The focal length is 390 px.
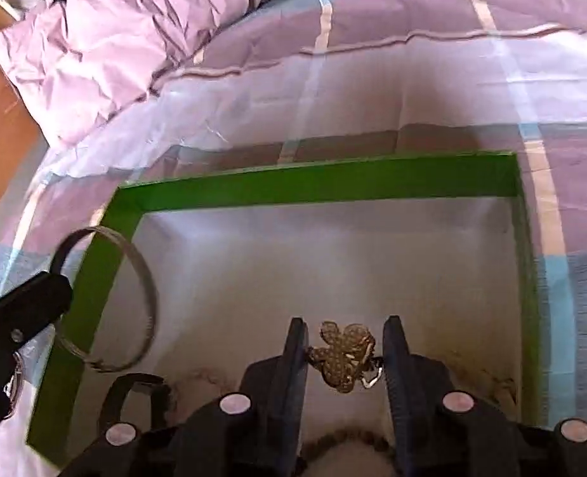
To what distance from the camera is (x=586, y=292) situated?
0.577ft

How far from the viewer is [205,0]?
513 mm

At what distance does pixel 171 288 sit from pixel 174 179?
9.1 centimetres

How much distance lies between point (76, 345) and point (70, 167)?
14.18 inches

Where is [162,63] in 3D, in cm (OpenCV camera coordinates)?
(-20.3, -25.5, 51.9)

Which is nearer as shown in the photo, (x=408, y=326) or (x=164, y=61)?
(x=408, y=326)

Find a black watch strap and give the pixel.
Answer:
(135, 392)

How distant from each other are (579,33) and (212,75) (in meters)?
0.445

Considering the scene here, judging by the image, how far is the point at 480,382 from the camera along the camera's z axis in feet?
0.545

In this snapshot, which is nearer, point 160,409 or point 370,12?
point 160,409

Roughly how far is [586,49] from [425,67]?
0.173 metres

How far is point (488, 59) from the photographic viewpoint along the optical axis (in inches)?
12.37

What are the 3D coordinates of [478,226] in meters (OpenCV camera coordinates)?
(0.110, -0.007, 0.216)

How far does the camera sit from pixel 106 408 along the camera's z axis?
0.200 meters

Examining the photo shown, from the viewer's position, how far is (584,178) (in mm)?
212

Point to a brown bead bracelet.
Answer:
(338, 476)

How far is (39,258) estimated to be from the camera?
16.27 inches

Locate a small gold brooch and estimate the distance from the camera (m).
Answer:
[344, 356], 0.107 m

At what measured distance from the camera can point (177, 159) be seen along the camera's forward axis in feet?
1.266

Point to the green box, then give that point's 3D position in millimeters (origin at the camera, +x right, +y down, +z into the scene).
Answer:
[317,179], at (13, -33, 219)
